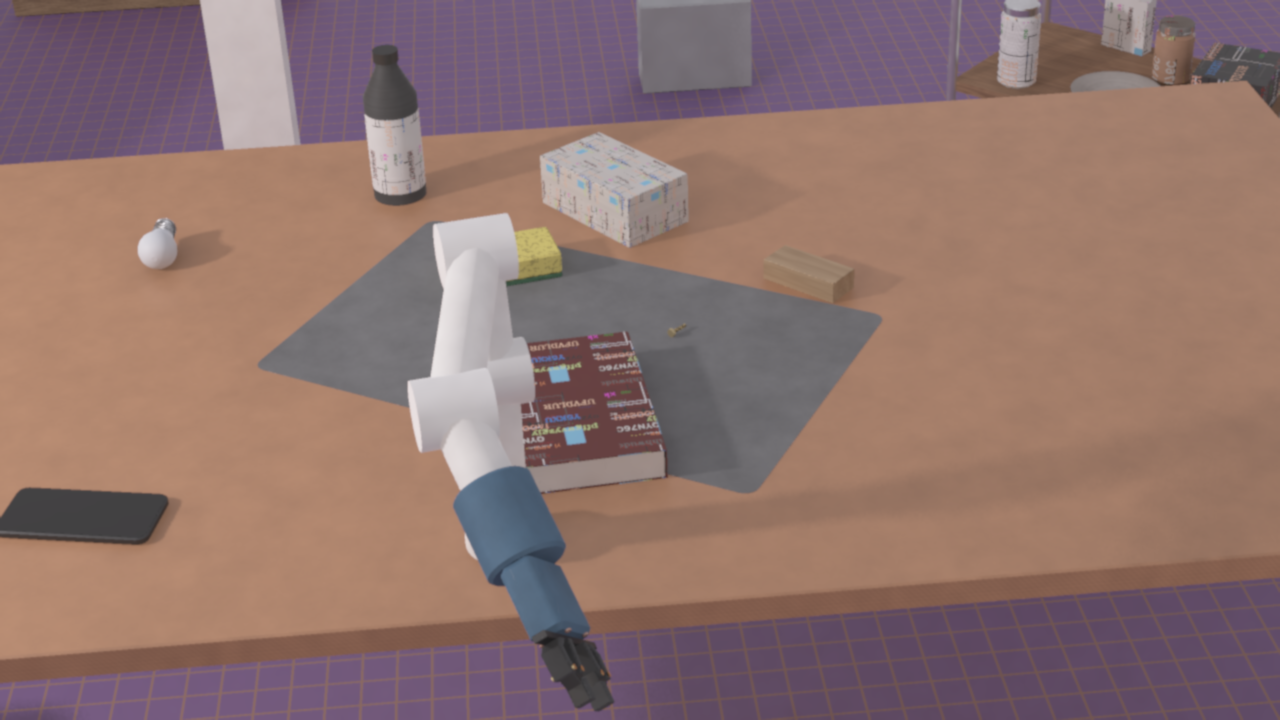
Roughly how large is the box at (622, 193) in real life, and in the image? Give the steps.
True size ≈ 18.7 cm
Opposite edges: (541, 155), (683, 222)
Size in pixels = √((683 - 541)² + (222 - 155)²) = 157 px
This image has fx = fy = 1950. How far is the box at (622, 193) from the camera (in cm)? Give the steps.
Distance from the camera = focal length × true size / size in pixels = 1950 × 18.7 / 157 = 232.3 cm
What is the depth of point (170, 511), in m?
1.817
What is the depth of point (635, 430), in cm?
184.7
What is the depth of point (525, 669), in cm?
281.8
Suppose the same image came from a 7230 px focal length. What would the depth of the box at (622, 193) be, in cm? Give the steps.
Distance from the camera = focal length × true size / size in pixels = 7230 × 18.7 / 157 = 861.2 cm
